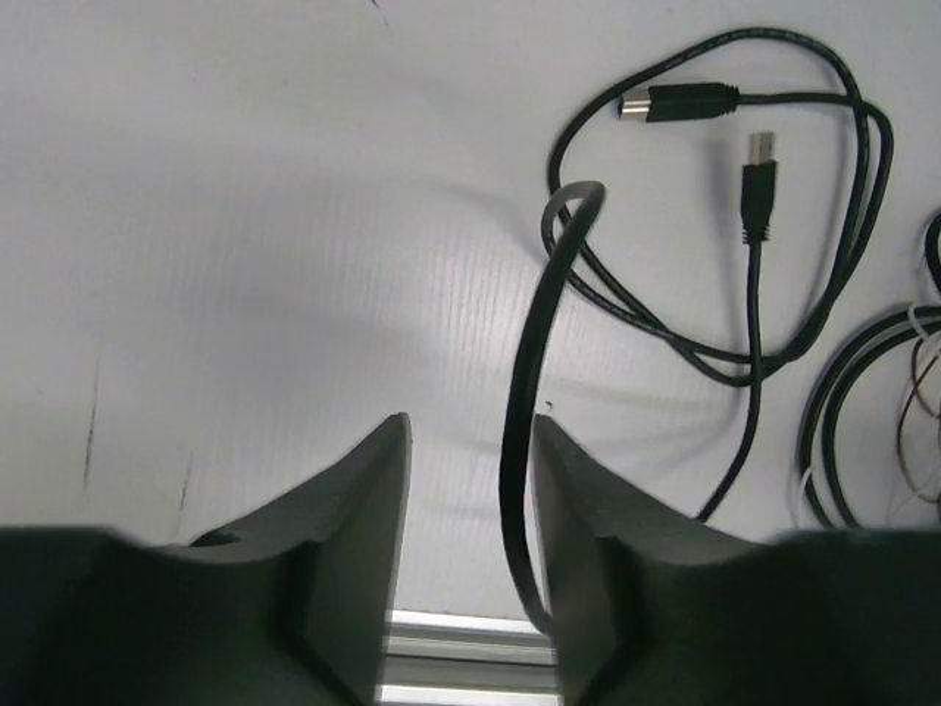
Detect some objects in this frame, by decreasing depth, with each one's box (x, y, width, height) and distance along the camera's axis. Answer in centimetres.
thin white cable: [788, 466, 25, 64], 31.5 cm
thin white cable: [785, 474, 18, 56], 31.4 cm
coiled black cable: [797, 215, 144, 313], 30.8 cm
coiled black cable: [547, 28, 347, 359], 29.5 cm

